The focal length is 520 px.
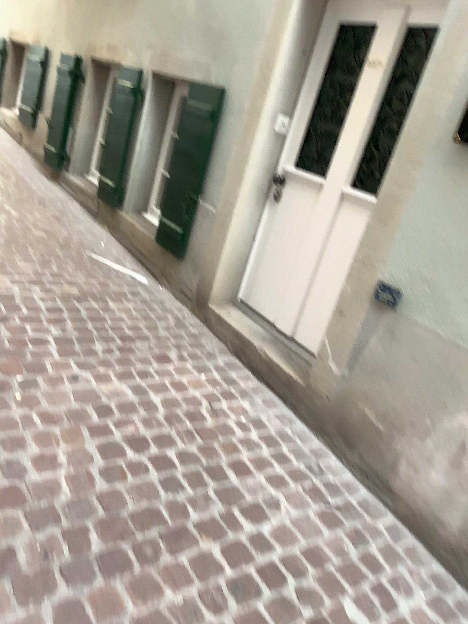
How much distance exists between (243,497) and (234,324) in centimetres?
119

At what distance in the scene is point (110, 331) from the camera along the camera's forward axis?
104 inches

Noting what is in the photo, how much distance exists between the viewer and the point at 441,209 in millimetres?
1902

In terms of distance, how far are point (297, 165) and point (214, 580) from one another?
208cm

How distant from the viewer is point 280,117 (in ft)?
9.29

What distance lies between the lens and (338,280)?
2543 millimetres

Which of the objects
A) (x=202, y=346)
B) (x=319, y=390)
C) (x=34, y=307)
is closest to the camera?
(x=319, y=390)

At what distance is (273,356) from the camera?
2668 mm

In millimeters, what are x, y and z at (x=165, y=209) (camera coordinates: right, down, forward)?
(-436, -617, 3363)

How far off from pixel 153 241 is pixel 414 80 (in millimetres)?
2090

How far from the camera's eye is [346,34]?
258 centimetres

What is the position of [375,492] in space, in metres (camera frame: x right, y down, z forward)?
(0.57, 0.75, 2.08)

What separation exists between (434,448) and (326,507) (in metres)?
0.45

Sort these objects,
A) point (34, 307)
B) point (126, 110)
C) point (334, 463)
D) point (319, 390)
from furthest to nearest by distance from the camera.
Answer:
point (126, 110) → point (34, 307) → point (319, 390) → point (334, 463)

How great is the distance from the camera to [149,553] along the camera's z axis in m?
1.52

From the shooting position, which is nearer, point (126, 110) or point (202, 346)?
point (202, 346)

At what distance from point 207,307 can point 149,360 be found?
673 mm

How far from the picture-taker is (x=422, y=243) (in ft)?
6.44

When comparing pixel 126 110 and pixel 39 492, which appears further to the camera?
pixel 126 110

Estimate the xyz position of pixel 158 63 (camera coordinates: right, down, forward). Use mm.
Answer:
(-527, -1704, 3672)

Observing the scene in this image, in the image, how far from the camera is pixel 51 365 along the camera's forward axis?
2.21m

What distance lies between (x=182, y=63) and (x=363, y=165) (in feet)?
5.22

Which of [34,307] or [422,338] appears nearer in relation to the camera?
[422,338]
